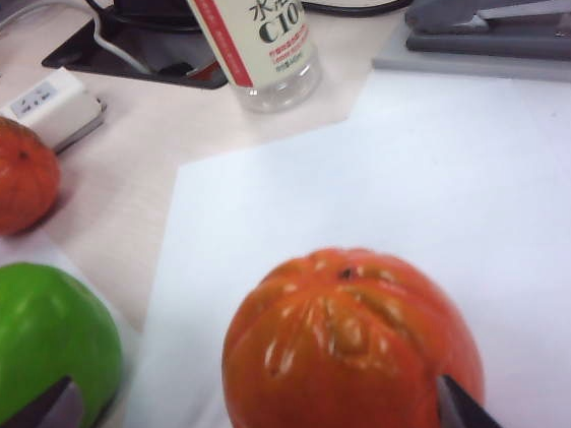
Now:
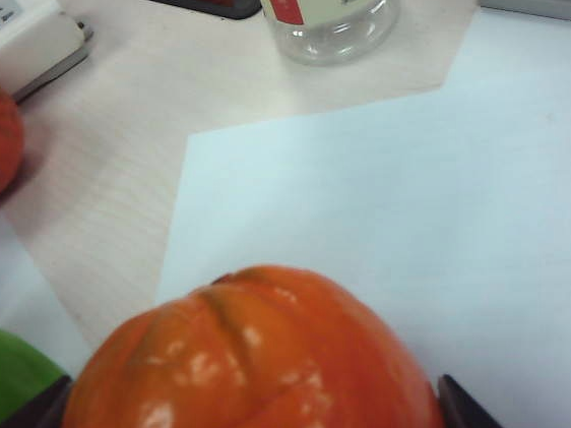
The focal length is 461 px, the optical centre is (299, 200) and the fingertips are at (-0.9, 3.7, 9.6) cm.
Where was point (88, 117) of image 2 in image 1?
[105, 162]
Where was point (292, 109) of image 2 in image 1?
[251, 142]
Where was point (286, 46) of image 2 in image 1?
[246, 102]
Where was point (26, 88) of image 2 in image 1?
[59, 146]
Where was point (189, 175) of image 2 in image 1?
[179, 191]
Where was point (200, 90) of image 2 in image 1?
[187, 137]
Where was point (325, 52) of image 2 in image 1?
[273, 104]
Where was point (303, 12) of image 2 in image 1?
[252, 78]
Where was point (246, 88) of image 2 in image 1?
[219, 132]
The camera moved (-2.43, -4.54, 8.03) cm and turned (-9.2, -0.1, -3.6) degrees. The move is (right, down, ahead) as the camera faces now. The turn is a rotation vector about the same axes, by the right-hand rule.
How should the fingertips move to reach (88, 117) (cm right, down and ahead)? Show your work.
In image 1: (105, 162)
Lens distortion: small
With the camera's turn undone = (105, 162) rotated by (9.2, 0.1, 3.6) degrees = (106, 73)
Parallax in y = 73 − 117 = -44 px
Pixels from centre = 73 − 200 = -127 px
Depth = (focal length × move down − pixels from centre × move ahead) ÷ parallax = (461 × (-4.54) − (-127) × 8.03) ÷ (-44) = (-2092.94 − (-1019.81)) ÷ (-44) = -1073.13 ÷ (-44) = 24.4 cm
Right of the camera = (x − centre x) × depth ÷ focal length = (88 − 299) × 24.4 ÷ 461 = -11.2 cm
Down from the camera = (y − centre y) × depth ÷ focal length = (117 − 200) × 24.4 ÷ 461 = -4.4 cm
From the fingertips = (right, down, depth) − fingertips = (-11.2, -4.4, 24.4) − (-0.9, 3.7, 9.6) = (-10.3, -8.1, 14.8) cm
Between the fingers? no
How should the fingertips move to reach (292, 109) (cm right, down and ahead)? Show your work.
In image 1: (251, 142)
Lens distortion: small
With the camera's turn undone = (251, 142) rotated by (9.2, 0.1, 3.6) degrees = (256, 62)
Parallax in y = 62 − 109 = -47 px
Pixels from centre = 62 − 200 = -138 px
Depth = (focal length × move down − pixels from centre × move ahead) ÷ parallax = (461 × (-4.54) − (-138) × 8.03) ÷ (-47) = (-2092.94 − (-1108.14)) ÷ (-47) = -984.8 ÷ (-47) = 21.0 cm
Right of the camera = (x − centre x) × depth ÷ focal length = (292 − 299) × 21.0 ÷ 461 = -0.3 cm
Down from the camera = (y − centre y) × depth ÷ focal length = (109 − 200) × 21.0 ÷ 461 = -4.1 cm
From the fingertips = (right, down, depth) − fingertips = (-0.3, -4.1, 21.0) − (-0.9, 3.7, 9.6) = (0.6, -7.8, 11.4) cm
Between the fingers? no
